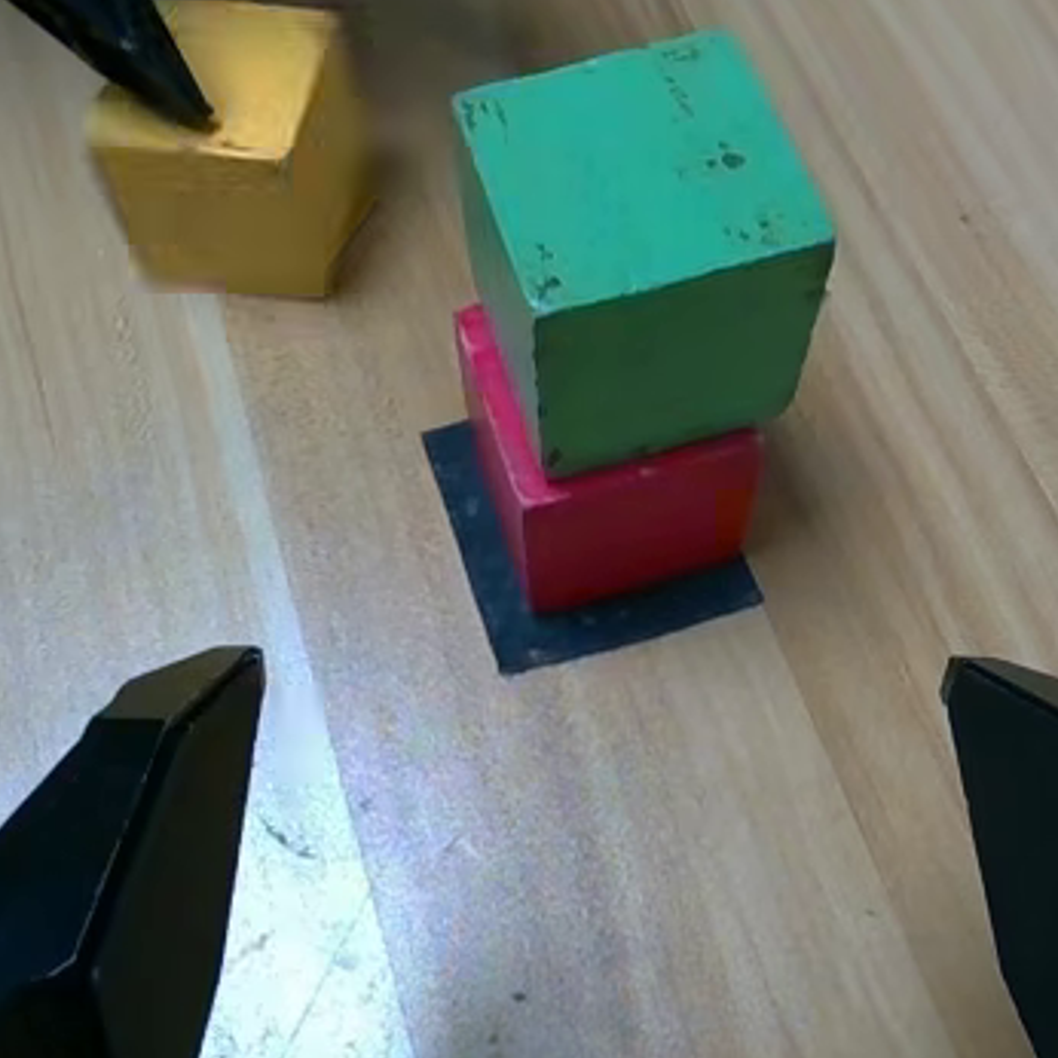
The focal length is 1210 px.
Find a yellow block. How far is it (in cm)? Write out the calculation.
Pixel: (246, 206)
Opposite edges: (229, 4), (229, 288)
Size in pixels = 288 - 4 = 284 px
True size ≈ 5.4 cm
Depth = focal length * true size / size in pixels = 1210 * 5.4 / 284 = 23.0 cm
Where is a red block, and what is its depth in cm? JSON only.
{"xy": [613, 530], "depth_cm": 19.9}
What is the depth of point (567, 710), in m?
0.213
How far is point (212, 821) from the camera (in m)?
0.108
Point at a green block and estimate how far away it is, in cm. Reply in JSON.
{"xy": [646, 215], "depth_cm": 16.0}
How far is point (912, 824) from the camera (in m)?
0.201
